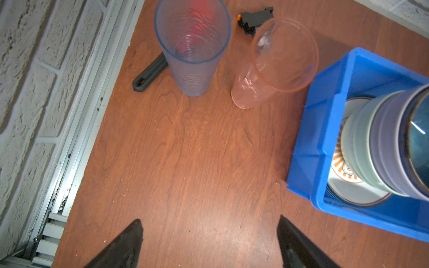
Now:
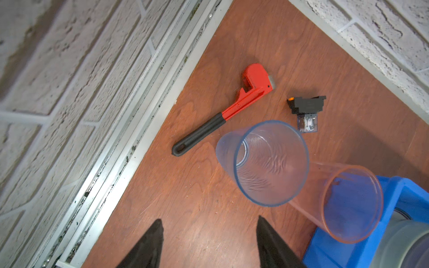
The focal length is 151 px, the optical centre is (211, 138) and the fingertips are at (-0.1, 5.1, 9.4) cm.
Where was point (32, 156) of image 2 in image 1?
out of view
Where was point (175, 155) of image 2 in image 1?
[138, 90]
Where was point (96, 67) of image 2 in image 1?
out of view
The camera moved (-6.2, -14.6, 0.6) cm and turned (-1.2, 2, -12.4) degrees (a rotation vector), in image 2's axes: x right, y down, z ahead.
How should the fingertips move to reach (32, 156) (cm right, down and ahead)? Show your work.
Match in image 1: out of view, so can't triangulate
Estimated depth ≈ 15.0 cm
Right of the camera ≈ -17.8 cm
Down from the camera ≈ 1.6 cm
From the fingertips = (right, down, depth) - fingertips = (-17.8, 1.6, 15.0) - (-0.1, 5.1, 9.4) = (-17.7, -3.5, 5.6) cm
Between the fingers? no
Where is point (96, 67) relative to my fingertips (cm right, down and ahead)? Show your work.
Match in image 1: out of view, so can't triangulate
Estimated depth ≈ 16.8 cm
Right of the camera ≈ -12.7 cm
Down from the camera ≈ -7.5 cm
From the fingertips = (right, down, depth) - fingertips = (-12.7, -7.5, 16.8) - (-0.1, 5.1, 9.4) = (-12.6, -12.6, 7.4) cm
Between the fingers? no
